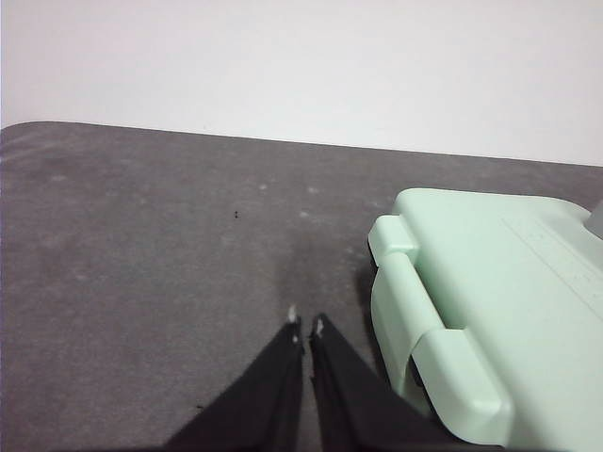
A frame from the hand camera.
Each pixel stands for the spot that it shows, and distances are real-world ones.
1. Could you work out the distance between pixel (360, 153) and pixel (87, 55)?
Somewhere around 431 mm.
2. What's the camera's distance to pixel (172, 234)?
Its depth is about 415 mm.
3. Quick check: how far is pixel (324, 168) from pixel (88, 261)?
roughly 351 mm
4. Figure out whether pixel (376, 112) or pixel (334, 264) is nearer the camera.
Pixel (334, 264), by the look of it.
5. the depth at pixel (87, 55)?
It's roughly 620 mm from the lens.
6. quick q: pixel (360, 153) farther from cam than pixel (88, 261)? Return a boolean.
true
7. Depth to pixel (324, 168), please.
Around 620 mm.
